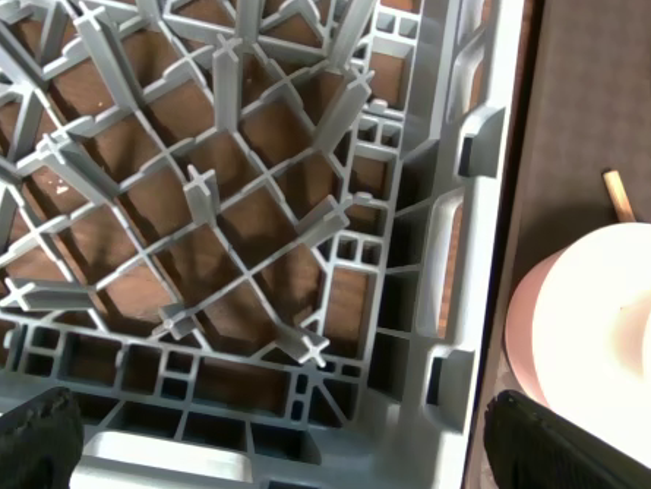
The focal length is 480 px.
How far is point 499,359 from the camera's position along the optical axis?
0.915 feet

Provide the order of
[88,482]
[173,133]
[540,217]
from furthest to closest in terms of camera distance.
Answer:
1. [540,217]
2. [173,133]
3. [88,482]

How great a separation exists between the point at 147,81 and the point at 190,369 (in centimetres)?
16.0

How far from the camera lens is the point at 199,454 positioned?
0.184 meters

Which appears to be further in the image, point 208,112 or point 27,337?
point 208,112

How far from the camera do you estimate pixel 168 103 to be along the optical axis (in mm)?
260

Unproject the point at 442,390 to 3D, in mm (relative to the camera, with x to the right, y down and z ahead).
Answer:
(46, 58, 193)

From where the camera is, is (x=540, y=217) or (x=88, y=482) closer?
(x=88, y=482)

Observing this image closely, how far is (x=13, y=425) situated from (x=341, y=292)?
7.89 inches

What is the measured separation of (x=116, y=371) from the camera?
237mm

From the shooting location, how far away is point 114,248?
245 millimetres

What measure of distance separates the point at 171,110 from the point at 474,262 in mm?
181

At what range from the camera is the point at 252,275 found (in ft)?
0.834

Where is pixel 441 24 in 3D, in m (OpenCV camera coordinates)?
(0.058, -0.113, 0.251)

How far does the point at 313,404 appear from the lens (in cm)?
25.2

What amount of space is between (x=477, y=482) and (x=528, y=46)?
0.856 ft

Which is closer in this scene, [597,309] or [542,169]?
[597,309]

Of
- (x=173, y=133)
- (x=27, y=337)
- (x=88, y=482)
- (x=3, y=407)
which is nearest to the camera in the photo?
(x=88, y=482)

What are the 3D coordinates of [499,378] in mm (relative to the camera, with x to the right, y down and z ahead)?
(97, 76, 278)

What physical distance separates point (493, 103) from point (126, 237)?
0.614 ft

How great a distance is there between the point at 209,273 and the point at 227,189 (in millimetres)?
47

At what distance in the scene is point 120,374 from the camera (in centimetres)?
23.4

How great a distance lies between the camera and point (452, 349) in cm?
18.2
